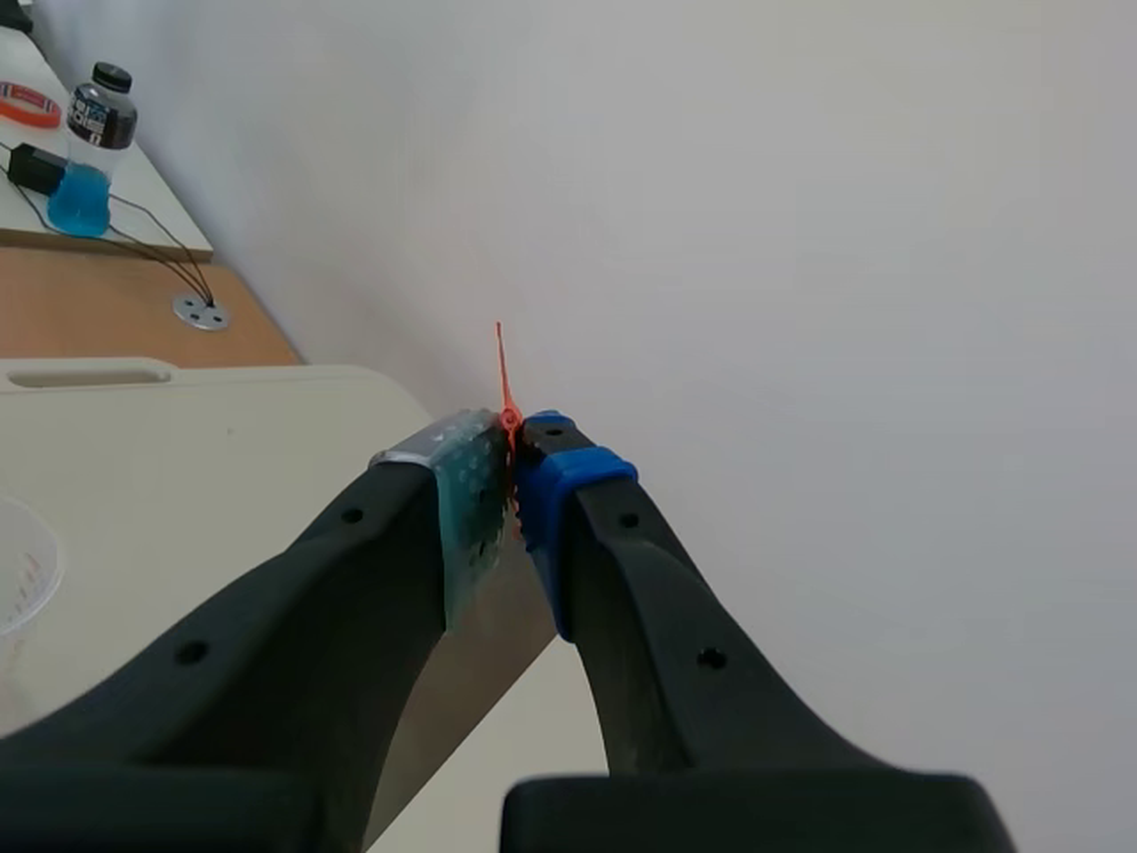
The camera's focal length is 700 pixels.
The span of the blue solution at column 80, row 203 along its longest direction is 0.092 m.
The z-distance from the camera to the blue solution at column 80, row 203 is 0.908 m.
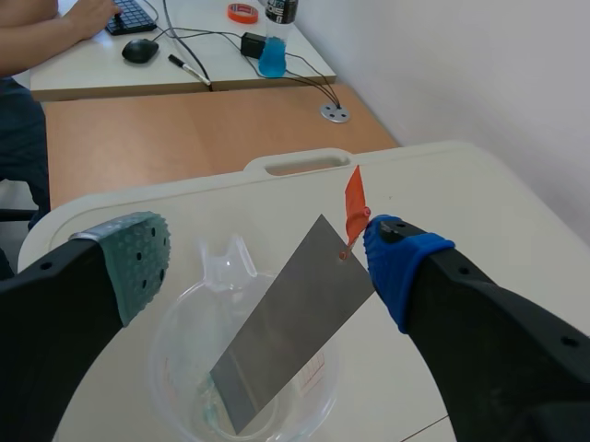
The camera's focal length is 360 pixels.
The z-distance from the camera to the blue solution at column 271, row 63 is 0.879 m.
